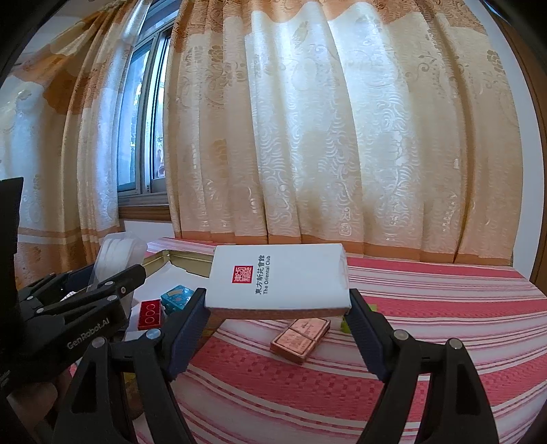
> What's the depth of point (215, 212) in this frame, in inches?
~23 inches
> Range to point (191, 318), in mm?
~86 millimetres
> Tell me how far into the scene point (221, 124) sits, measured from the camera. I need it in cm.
~50 centimetres
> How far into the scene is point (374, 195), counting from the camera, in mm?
~440 millimetres
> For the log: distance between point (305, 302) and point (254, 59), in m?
~0.57 metres
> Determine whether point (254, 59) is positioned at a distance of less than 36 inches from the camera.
Yes
